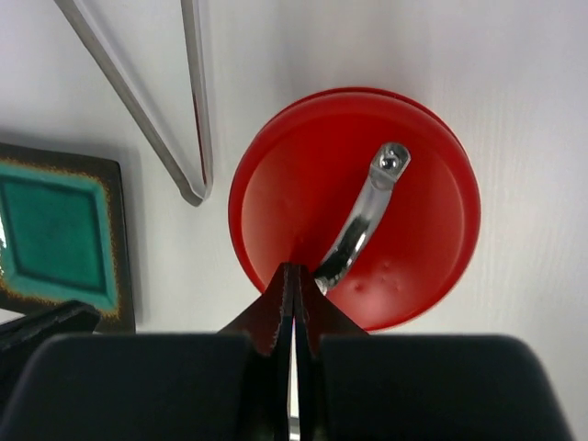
The real-world distance between the surface at (x=96, y=174) and the surface at (x=267, y=56) is approximately 19.3 cm.
Ranking the surface at (x=96, y=174) and the surface at (x=387, y=142) by depth, the farther comes out as the surface at (x=96, y=174).
Between the surface at (x=254, y=271) and the surface at (x=493, y=365), the greater distance from the camera belongs to the surface at (x=254, y=271).
Relative to the camera, the surface at (x=519, y=240) sits at a depth of 28.7 cm.
Measured point to point, the surface at (x=387, y=142) and the surface at (x=96, y=182) are 30.2 cm apart.
